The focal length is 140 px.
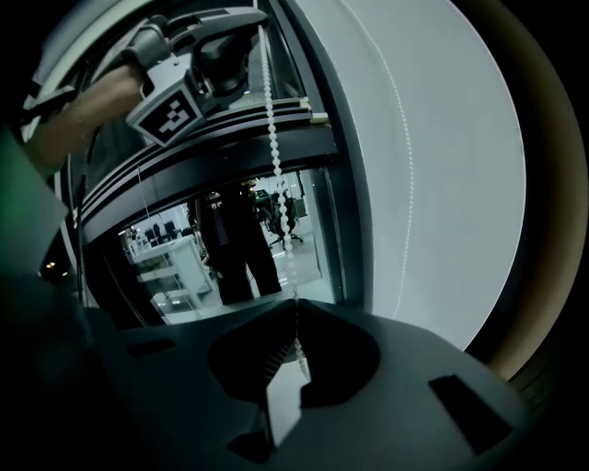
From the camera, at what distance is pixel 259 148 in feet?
0.80

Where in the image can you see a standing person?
[231,247]

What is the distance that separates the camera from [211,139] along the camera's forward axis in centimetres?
21.4

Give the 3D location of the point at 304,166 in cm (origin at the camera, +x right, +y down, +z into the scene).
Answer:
(2.1, -15.5, 30.4)

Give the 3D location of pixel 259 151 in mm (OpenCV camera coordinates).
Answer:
(-71, -160, 245)

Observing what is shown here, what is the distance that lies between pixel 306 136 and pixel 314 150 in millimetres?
33

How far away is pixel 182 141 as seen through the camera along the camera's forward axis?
20.2cm

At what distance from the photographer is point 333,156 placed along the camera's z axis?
0.928 feet

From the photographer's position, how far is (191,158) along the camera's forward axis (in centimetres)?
22.2

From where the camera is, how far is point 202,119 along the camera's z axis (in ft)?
0.64

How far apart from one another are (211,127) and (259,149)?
0.11 m

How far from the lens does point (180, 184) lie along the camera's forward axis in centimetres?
23.0

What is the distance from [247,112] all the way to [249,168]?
0.12 meters

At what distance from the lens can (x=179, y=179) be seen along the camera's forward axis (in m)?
0.23

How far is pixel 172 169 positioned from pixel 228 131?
0.14 metres
